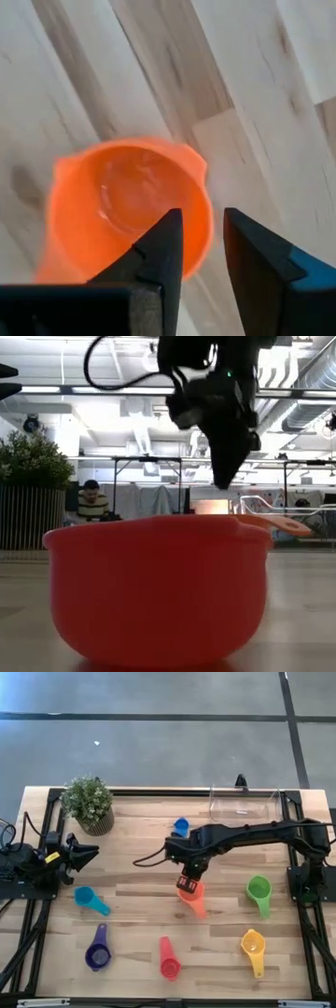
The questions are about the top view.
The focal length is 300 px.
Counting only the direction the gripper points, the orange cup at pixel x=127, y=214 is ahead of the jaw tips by 3.3 in.
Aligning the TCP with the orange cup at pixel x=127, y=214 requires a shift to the left.
